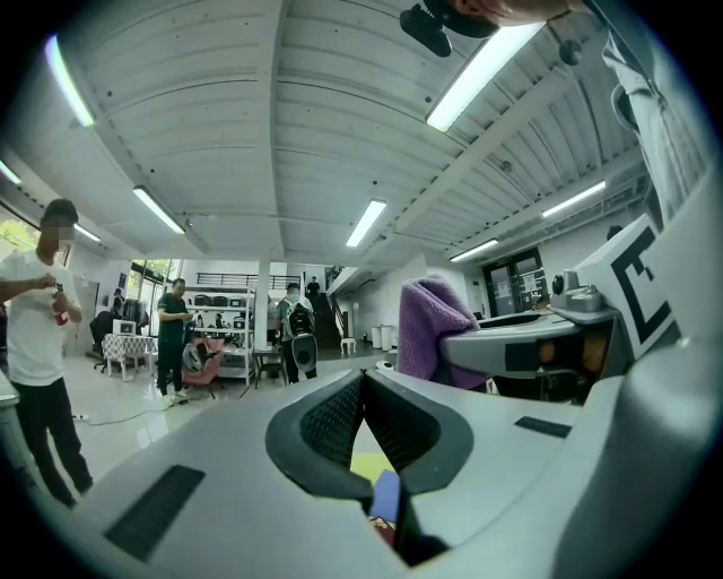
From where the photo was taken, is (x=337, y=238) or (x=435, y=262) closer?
(x=337, y=238)

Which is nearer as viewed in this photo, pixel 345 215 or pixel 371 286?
pixel 345 215

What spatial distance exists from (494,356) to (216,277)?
5588 millimetres

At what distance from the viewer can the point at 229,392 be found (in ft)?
7.13

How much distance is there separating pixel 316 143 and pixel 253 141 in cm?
73.9

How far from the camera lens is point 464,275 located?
494.0cm

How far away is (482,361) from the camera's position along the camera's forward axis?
10.4cm

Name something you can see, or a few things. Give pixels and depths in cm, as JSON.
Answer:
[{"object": "cloth", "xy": [428, 328], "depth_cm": 14.0}]

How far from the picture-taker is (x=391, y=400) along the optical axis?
0.08 m

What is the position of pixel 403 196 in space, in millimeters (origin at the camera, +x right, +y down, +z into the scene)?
(710, -1506, 2621)

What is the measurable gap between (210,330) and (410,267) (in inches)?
204.51

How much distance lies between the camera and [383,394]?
0.09 meters

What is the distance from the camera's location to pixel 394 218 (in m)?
3.23

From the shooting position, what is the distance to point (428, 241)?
4067 mm

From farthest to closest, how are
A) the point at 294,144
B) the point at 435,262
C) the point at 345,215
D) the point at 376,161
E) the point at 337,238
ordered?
the point at 435,262
the point at 337,238
the point at 345,215
the point at 376,161
the point at 294,144

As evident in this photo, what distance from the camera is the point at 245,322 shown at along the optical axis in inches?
118.99

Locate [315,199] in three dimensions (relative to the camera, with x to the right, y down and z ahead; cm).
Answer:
(-74.8, -141.8, 257.2)

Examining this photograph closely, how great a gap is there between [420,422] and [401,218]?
3461mm
